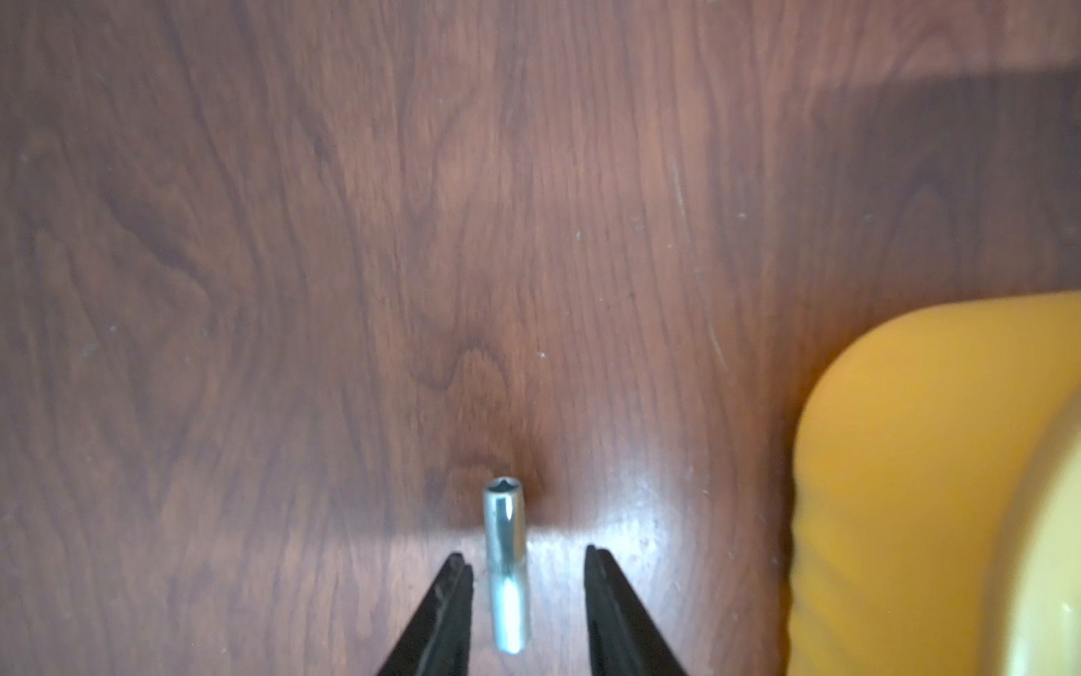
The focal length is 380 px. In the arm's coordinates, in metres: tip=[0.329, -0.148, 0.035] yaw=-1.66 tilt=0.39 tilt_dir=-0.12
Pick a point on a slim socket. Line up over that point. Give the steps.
Slim socket: pixel (504, 527)
Going straight down, the gripper lands at: (534, 510)
Error right in the picture ≈ -0.009 m
Error up in the picture ≈ -0.001 m
Picture right, in the arm's axes = (cos(yaw), sin(yaw)) = (cos(-1.66), sin(-1.66)) = (-0.089, -0.996)
Picture up, in the arm's axes = (-sin(yaw), cos(yaw)) = (0.996, -0.089)
Move = error right · picture right + error up · picture up = -0.009 · (-0.089, -0.996) + (-0.001) · (0.996, -0.089) = (0.000, 0.009) m
Target = tip + move = (0.329, -0.148) + (0.000, 0.009) = (0.329, -0.139) m
Distance to move = √(0.000² + 0.009²) = 0.009 m
Lined up already (within 0.02 m)? 0.009 < 0.02, so yes
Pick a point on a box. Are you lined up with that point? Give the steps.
Box: pixel (907, 468)
Going straight down, the gripper lands at: (534, 510)
Error right in the picture ≈ 0.073 m
Error up in the picture ≈ 0.029 m
Picture right, in the arm's axes = (cos(yaw), sin(yaw)) = (cos(-1.66), sin(-1.66)) = (-0.089, -0.996)
Picture up, in the arm's axes = (-sin(yaw), cos(yaw)) = (0.996, -0.089)
Move = error right · picture right + error up · picture up = 0.073 · (-0.089, -0.996) + 0.029 · (0.996, -0.089) = (0.022, -0.075) m
Target = tip + move = (0.329, -0.148) + (0.022, -0.075) = (0.351, -0.223) m
Distance to move = √(0.022² + (-0.075)²) = 0.078 m
Lined up (within 0.02 m)? 0.078 ≥ 0.02, so no
